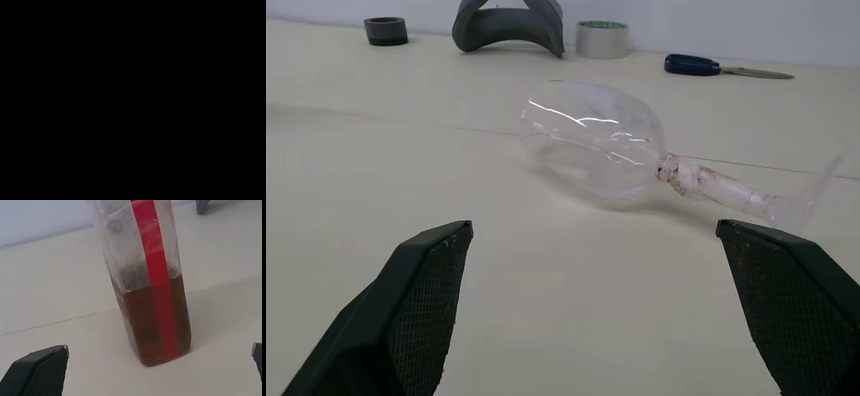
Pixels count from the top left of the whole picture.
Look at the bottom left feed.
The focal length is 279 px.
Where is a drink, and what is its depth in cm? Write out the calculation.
Position in the image: (154, 319)
Edge pixels: (106, 265), (178, 254)
Apparent size = √((178 − 106)² + (265 − 254)²) = 73 px
True size ≈ 4.8 cm
Distance = focal length × true size ÷ apparent size = 279 × 4.8 ÷ 73 = 18.3 cm
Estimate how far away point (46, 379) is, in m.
0.079
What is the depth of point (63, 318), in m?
0.307
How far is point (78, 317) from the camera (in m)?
0.303
